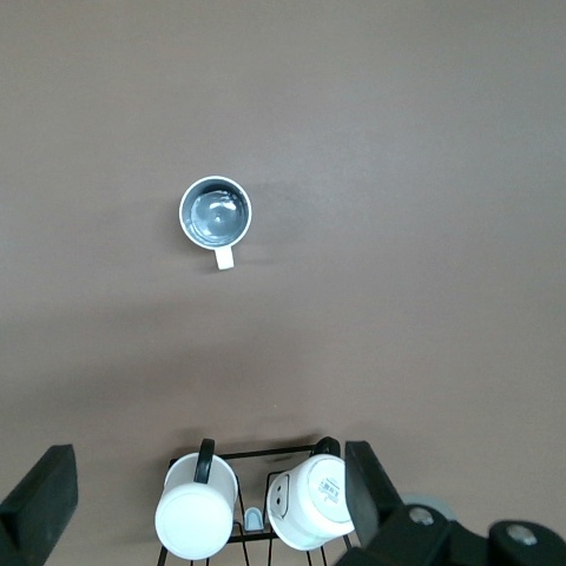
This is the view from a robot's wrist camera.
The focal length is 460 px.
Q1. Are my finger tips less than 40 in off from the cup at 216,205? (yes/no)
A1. yes

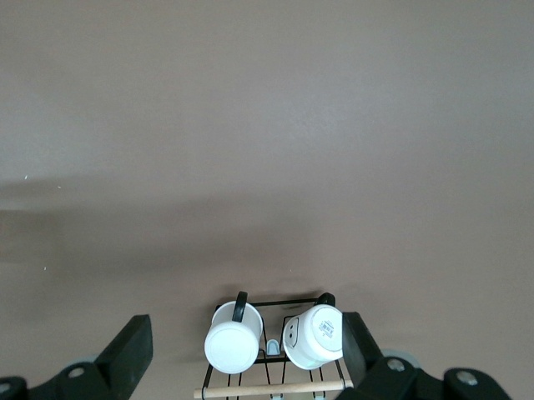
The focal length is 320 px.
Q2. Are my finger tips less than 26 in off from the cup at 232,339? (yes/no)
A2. yes

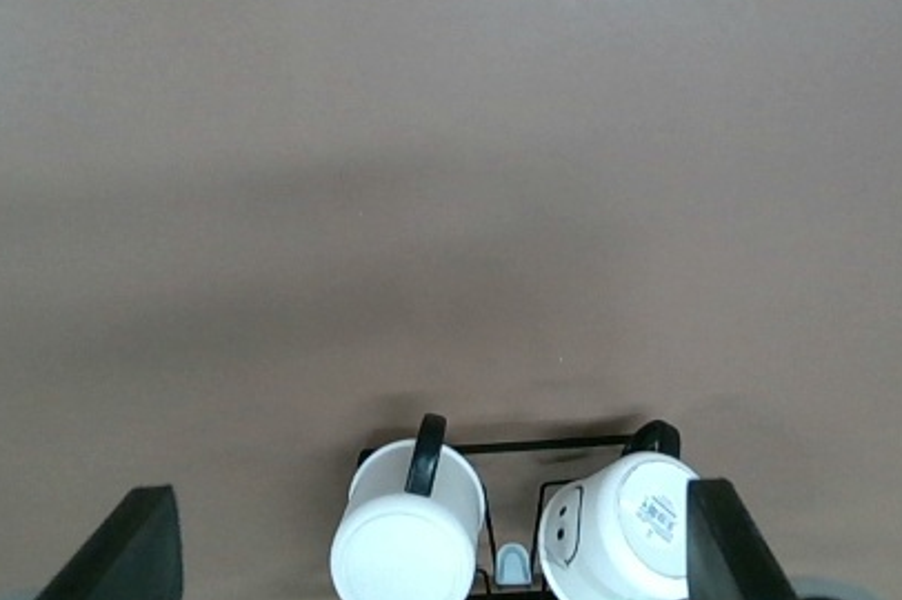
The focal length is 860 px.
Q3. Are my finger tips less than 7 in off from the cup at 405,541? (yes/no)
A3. no

